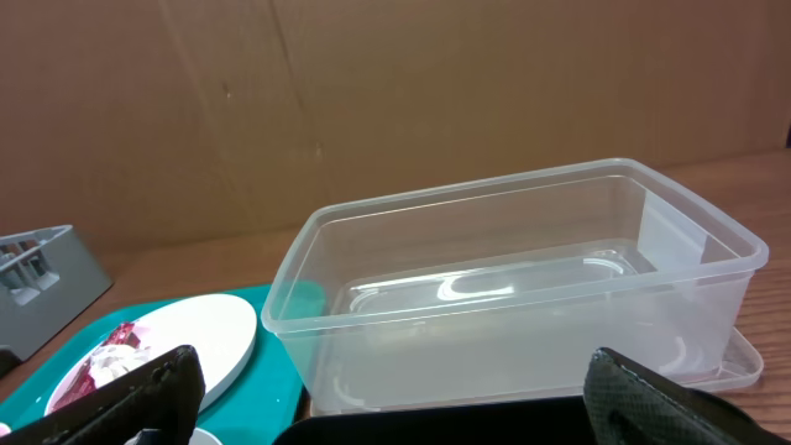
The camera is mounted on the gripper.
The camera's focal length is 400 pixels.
Is the round white plate seen at (210, 322) within a radius of 20 in around the gripper fingertips?
(A) Yes
(B) No
Answer: A
